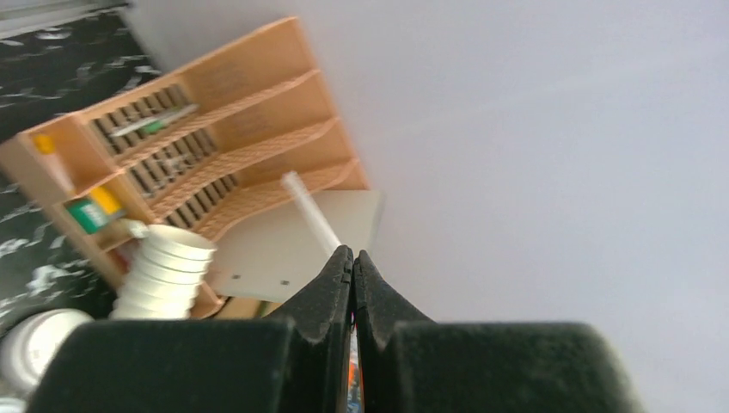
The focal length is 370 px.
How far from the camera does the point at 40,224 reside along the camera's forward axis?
465 mm

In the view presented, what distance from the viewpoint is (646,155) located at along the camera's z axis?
0.536 metres

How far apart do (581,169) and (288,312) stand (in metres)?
0.613

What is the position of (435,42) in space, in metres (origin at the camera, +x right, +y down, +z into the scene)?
(0.110, -0.238, 0.526)

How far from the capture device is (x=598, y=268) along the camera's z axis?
655 millimetres

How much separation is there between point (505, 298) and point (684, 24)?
517 mm

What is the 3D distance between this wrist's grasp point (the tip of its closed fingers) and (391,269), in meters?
0.664

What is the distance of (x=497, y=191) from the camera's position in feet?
2.060

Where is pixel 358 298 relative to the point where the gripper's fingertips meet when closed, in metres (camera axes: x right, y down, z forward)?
(0.002, 0.005, -0.055)

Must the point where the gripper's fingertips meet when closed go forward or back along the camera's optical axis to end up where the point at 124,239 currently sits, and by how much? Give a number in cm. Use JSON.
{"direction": "forward", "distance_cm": 34.4}

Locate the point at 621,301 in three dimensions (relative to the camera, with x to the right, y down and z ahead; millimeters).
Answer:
(489, 169, 680)

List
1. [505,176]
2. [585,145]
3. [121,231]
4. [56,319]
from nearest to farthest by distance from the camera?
[56,319]
[121,231]
[585,145]
[505,176]

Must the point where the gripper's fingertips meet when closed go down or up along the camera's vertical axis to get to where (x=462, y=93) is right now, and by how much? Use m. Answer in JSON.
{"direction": "up", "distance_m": 0.192}

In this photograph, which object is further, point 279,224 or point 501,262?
point 501,262

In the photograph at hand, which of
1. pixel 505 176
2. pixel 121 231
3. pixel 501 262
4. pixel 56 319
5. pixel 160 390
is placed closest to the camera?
pixel 160 390

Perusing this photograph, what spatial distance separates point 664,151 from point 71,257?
2.739 ft

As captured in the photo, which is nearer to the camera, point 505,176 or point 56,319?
point 56,319

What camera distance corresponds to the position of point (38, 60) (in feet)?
1.601

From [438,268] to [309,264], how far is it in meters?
0.307

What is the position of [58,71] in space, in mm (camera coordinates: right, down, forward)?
(-414, -191, 506)

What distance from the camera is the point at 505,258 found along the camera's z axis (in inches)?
27.55

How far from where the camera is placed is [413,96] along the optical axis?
1.894 feet

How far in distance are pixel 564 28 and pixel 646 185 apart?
10.79 inches

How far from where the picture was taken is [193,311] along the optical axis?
1.930 ft

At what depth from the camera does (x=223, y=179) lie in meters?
0.709

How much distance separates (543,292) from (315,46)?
615mm
